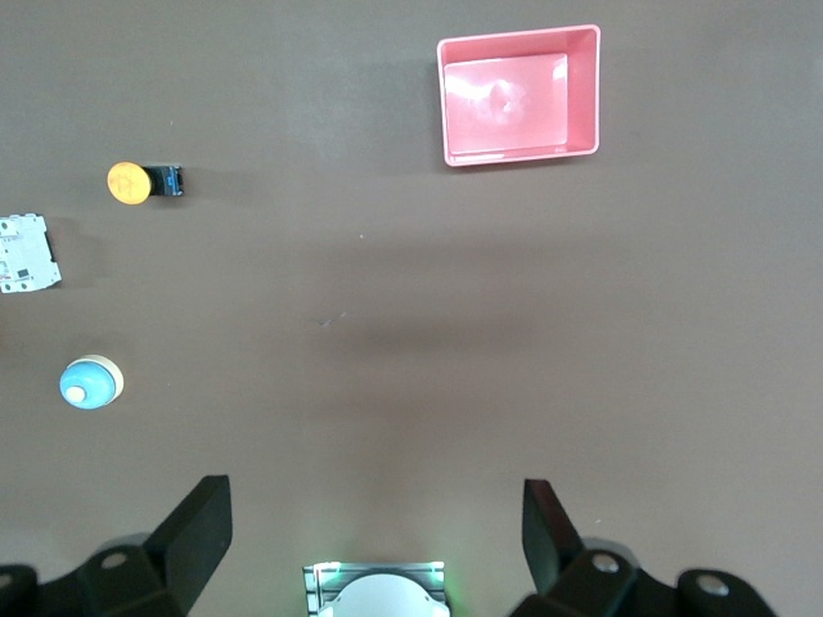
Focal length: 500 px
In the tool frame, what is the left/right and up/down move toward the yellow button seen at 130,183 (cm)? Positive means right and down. (-25.2, -14.3)
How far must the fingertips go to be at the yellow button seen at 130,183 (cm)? 43.1
